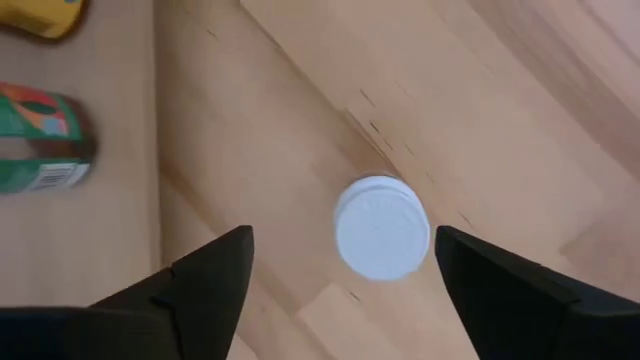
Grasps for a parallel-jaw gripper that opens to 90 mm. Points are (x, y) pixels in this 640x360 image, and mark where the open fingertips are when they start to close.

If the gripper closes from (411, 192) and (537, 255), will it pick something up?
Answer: No

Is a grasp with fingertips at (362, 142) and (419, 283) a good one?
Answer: Yes

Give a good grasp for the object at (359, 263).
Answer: [[321, 228], [439, 206]]

